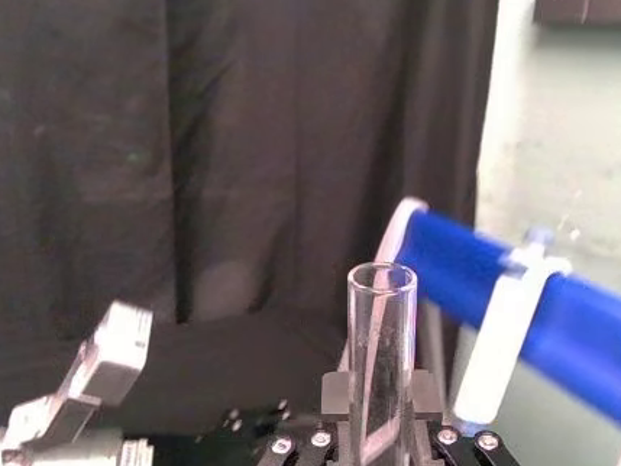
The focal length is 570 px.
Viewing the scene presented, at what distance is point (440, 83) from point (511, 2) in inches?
6.70

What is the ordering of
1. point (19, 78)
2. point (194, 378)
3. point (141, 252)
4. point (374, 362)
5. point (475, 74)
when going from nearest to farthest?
point (374, 362), point (19, 78), point (194, 378), point (141, 252), point (475, 74)

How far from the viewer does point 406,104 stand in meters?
0.851

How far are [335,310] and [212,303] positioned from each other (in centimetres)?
19.9

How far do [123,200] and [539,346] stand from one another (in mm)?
550

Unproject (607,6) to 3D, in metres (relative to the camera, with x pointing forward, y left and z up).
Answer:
(0.683, -0.371, 0.284)

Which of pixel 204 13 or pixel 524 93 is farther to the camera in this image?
pixel 524 93

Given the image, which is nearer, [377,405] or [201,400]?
[377,405]

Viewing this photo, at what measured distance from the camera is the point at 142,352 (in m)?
0.313

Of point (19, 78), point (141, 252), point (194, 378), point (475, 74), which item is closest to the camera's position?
point (19, 78)

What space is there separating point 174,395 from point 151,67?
39.9cm

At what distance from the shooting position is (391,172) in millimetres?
879

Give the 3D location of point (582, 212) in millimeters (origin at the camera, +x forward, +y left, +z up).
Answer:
(797, -390, 30)

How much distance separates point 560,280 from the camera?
1.250 ft

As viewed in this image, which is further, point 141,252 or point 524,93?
point 524,93

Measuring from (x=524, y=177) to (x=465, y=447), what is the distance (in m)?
0.808

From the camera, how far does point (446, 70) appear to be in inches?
32.98

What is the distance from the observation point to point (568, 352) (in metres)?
0.367

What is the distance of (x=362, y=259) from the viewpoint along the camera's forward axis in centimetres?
91.8

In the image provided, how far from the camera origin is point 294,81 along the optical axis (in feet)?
2.618

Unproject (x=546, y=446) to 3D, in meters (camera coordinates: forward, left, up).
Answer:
(0.919, -0.384, -0.348)

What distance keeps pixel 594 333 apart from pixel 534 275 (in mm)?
51

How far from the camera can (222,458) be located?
416 mm
